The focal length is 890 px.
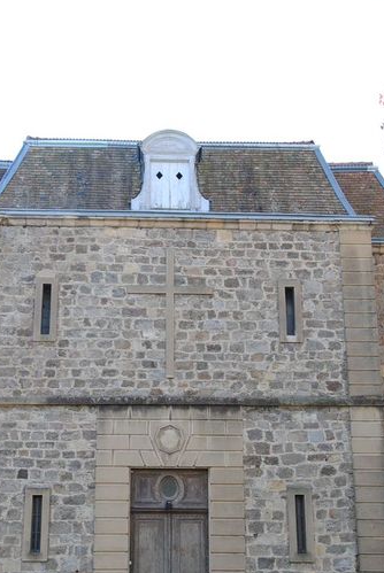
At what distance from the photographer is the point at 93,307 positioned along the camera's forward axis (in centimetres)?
1497

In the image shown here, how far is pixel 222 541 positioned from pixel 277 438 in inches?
73.1

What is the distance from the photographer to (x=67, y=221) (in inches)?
603

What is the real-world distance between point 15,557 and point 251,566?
3644 mm

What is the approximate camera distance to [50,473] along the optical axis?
14138mm

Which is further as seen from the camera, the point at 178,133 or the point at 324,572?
the point at 178,133

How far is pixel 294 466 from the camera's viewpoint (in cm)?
1440

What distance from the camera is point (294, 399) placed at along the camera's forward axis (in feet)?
48.1

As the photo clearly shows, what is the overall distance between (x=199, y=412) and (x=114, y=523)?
219cm

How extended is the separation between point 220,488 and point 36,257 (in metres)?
4.93

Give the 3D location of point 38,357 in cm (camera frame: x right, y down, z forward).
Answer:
(-253, 117, 1466)

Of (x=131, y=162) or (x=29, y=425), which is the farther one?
(x=131, y=162)

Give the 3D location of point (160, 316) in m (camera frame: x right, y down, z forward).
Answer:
(-0.53, 0.50, 14.96)

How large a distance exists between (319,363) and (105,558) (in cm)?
467

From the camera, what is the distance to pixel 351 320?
15149 millimetres

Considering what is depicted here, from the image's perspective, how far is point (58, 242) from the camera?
15.3 meters

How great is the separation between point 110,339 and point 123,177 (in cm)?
354

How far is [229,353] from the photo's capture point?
48.8 feet

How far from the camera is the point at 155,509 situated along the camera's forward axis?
14299 mm

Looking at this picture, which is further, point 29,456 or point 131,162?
point 131,162

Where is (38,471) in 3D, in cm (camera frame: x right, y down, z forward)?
(-244, 294, 1414)
